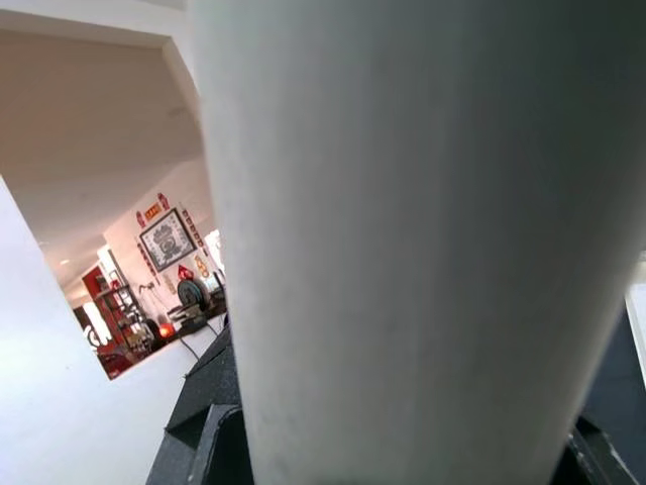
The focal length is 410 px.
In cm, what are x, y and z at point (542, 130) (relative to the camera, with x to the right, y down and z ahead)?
(2.1, -1.0, 3.9)

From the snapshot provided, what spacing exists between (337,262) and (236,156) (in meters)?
0.02

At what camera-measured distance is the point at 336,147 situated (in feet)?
0.13

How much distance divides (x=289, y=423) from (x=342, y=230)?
0.094 feet

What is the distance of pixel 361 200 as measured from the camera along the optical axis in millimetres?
41

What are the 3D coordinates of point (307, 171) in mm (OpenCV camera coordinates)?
(-1, -7, 43)

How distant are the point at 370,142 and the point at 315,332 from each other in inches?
0.90

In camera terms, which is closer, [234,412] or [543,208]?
[543,208]

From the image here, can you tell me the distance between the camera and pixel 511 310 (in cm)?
4.5

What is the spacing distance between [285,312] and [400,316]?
14mm

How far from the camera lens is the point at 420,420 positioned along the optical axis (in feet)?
0.17

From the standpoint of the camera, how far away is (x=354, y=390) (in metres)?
0.05

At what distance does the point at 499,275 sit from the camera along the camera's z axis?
0.04 meters

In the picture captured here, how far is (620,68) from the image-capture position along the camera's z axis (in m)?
0.04

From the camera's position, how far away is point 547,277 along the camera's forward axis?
44mm

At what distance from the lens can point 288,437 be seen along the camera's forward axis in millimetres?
56

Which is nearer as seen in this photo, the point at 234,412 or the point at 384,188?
the point at 384,188

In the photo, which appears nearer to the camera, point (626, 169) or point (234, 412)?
point (626, 169)

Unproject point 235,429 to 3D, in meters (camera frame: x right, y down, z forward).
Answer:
(-0.013, 0.030, 0.064)
